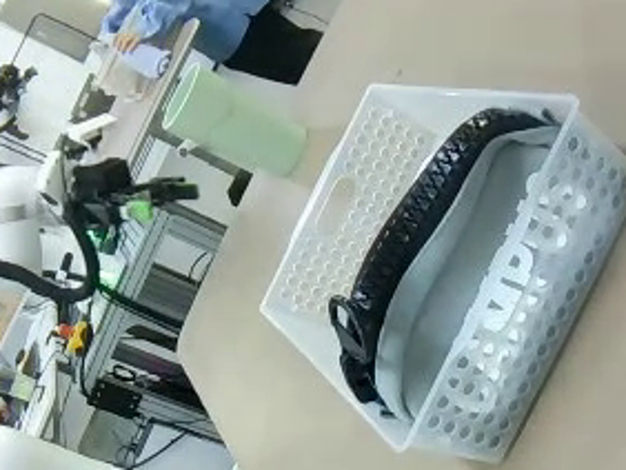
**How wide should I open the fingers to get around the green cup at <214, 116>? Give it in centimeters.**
Somewhere near 7.8 centimeters.

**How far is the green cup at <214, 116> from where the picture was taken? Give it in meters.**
0.888 meters.

